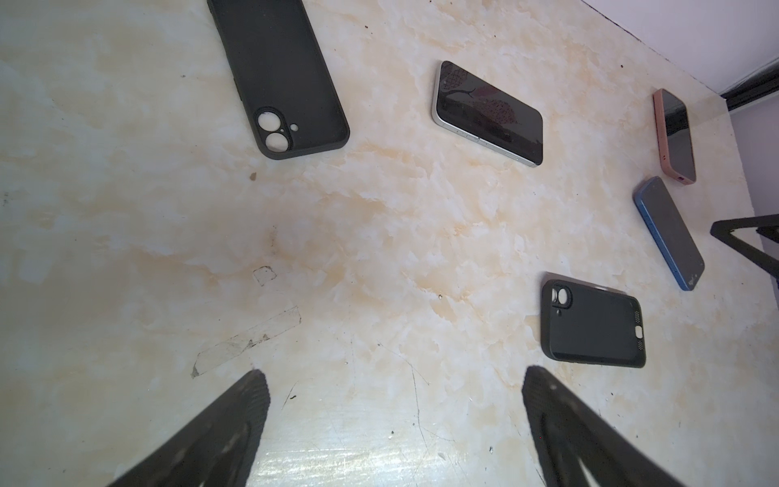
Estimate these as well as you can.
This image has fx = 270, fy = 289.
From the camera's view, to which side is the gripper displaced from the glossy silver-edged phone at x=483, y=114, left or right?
left

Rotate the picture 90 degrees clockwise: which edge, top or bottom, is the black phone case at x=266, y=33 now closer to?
top

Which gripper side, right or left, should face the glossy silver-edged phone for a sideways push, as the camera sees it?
right

